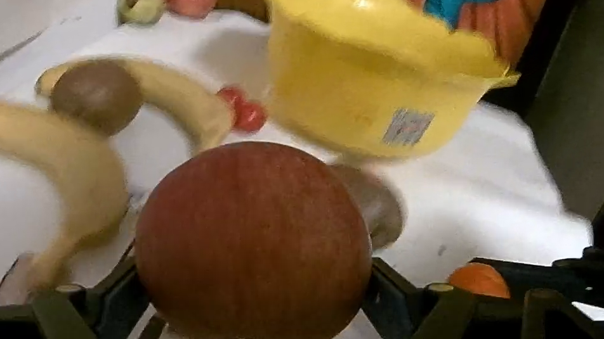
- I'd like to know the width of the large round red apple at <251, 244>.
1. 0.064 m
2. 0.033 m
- 1. 0.064 m
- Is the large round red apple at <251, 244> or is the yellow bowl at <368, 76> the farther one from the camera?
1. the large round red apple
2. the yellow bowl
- 2. the yellow bowl
